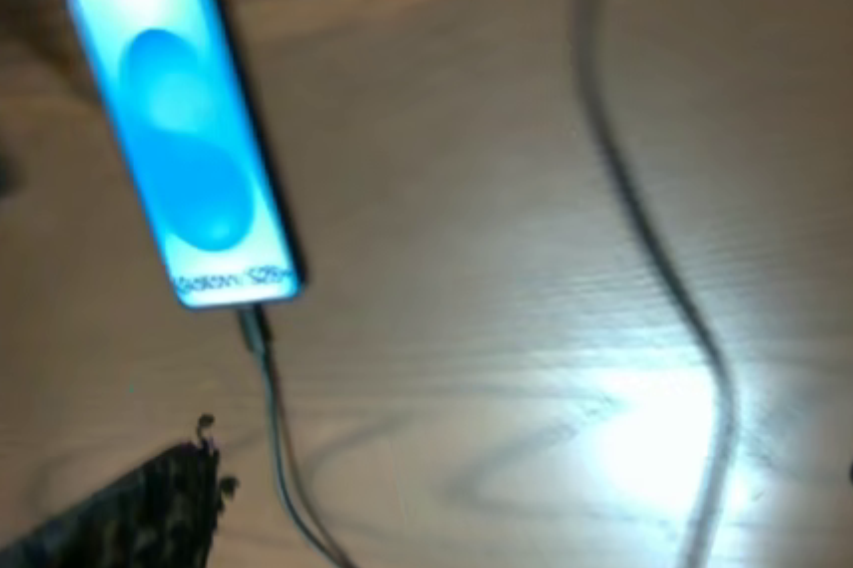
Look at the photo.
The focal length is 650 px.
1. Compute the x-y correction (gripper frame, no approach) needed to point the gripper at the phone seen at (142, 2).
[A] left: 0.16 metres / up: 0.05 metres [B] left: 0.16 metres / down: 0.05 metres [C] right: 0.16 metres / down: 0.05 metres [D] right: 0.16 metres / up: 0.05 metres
A
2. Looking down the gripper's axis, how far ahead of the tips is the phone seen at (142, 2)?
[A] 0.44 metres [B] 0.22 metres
B
